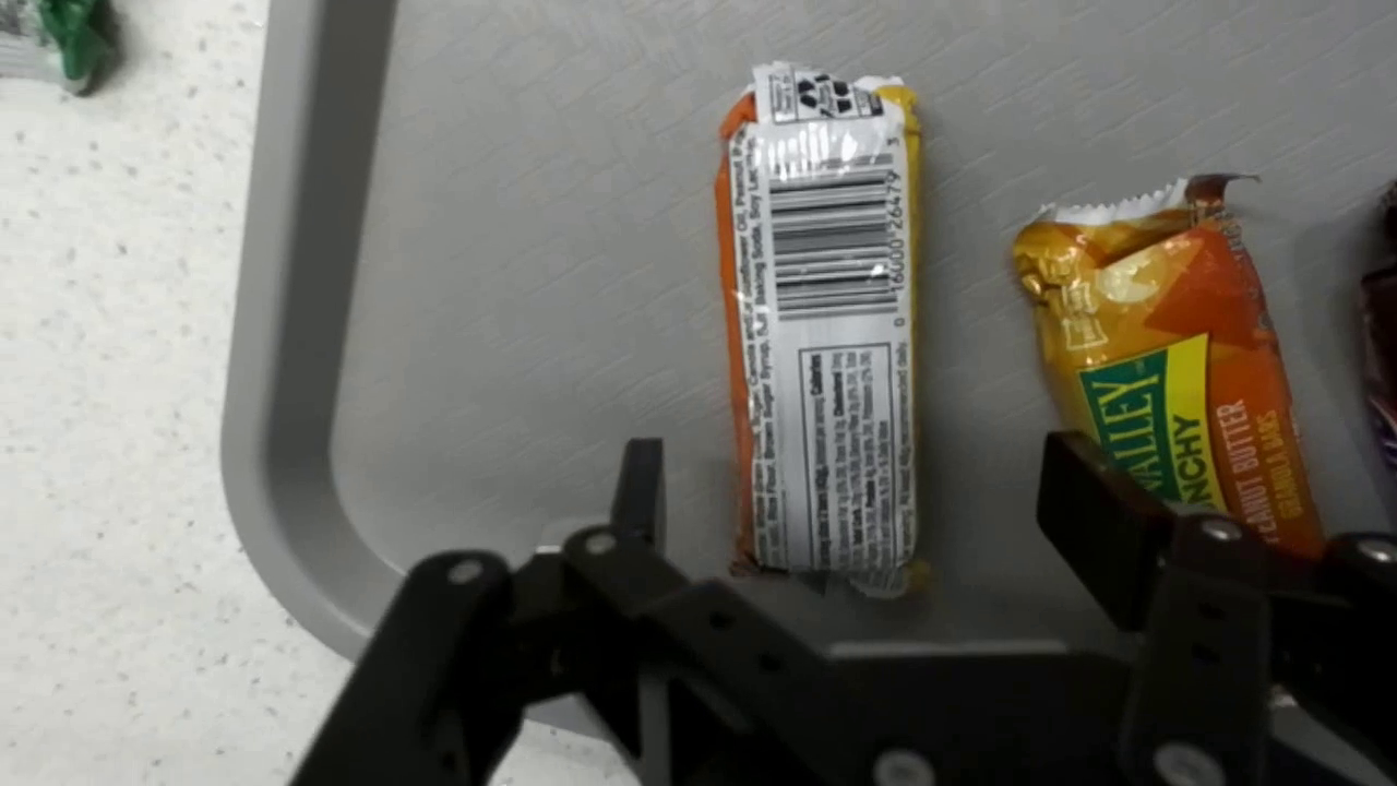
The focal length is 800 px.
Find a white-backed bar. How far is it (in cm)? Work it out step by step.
Pixel: (824, 349)
Endpoints: (818, 71), (818, 574)
Size in pixels = 574 − 71 = 503 px
Physical size ≈ 10.7 cm
Depth = focal length × physical size ÷ size in pixels = 800 × 10.7 ÷ 503 = 17.0 cm
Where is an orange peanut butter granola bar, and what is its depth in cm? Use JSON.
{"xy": [1179, 372], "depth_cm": 16.2}
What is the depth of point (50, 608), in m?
0.230
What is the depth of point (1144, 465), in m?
0.169
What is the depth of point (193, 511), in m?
0.219
